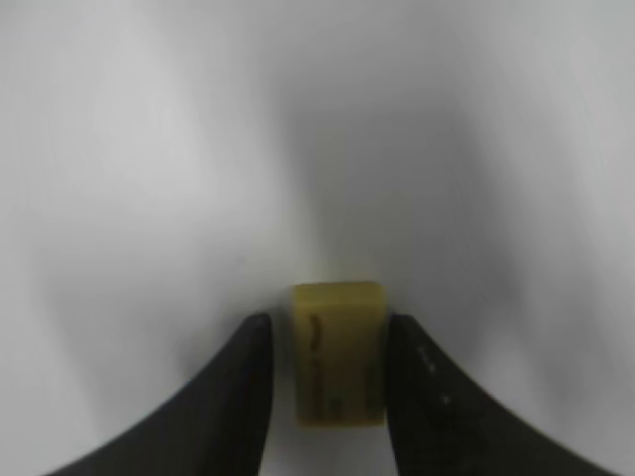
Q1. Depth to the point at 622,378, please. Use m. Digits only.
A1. 0.131

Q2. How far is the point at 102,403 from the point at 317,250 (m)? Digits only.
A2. 0.070

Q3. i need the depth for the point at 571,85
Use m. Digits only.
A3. 0.114

